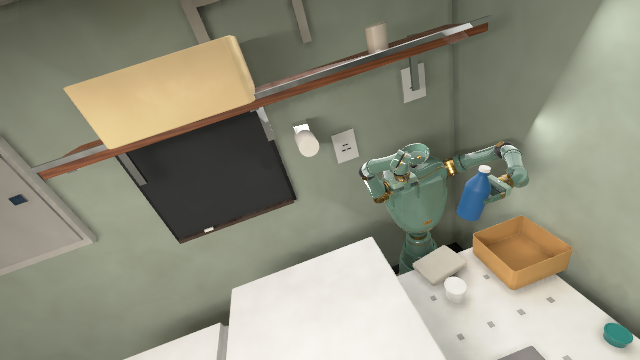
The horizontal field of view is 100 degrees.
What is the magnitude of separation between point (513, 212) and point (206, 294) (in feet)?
7.825

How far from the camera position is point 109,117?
890 millimetres

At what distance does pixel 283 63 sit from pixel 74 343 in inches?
108.48

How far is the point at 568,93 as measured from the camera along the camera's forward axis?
1.164 meters

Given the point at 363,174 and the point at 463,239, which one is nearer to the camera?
the point at 363,174

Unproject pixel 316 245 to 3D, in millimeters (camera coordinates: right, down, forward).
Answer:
(-30, 554, 2266)

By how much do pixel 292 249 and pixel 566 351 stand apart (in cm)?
168.3

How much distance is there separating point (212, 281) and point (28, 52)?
1788 millimetres

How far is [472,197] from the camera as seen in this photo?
1142 mm

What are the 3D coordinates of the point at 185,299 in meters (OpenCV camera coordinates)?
(-1.116, 0.991, 2.222)

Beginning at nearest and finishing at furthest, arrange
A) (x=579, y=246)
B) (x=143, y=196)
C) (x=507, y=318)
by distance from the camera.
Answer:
(x=507, y=318)
(x=579, y=246)
(x=143, y=196)

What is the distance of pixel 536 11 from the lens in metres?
1.174

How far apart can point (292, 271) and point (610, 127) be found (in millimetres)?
1553

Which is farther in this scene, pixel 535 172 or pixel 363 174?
pixel 535 172

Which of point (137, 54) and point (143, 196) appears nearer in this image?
point (137, 54)

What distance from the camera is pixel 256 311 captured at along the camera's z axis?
1346mm

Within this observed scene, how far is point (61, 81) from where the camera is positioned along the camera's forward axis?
1383mm

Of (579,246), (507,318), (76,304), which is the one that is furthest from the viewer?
(76,304)

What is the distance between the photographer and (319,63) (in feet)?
5.300

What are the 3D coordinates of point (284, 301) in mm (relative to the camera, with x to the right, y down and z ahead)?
(-179, 613, 1352)

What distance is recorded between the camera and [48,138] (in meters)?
1.485

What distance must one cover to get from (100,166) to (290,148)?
3.760 ft

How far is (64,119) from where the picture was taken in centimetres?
146.1
